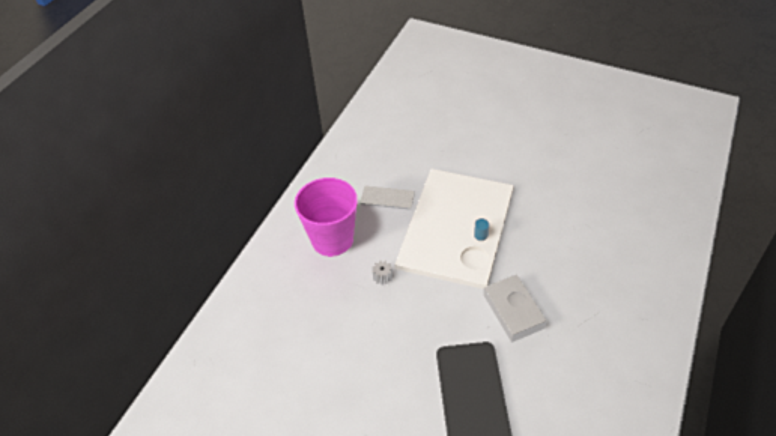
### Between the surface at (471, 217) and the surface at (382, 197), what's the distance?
5in

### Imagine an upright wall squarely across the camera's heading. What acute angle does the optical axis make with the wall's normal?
51 deg

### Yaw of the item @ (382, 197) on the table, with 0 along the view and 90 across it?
76 deg

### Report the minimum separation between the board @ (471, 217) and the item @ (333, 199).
3in

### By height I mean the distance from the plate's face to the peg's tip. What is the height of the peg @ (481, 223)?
1in

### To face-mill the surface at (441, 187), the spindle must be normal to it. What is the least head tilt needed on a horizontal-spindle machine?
90 deg

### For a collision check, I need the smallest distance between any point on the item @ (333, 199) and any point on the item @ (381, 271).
2in

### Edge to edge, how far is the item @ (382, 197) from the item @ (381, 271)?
4in

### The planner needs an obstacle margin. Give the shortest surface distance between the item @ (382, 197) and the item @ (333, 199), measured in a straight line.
2in

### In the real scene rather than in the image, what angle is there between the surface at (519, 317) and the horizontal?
0 deg

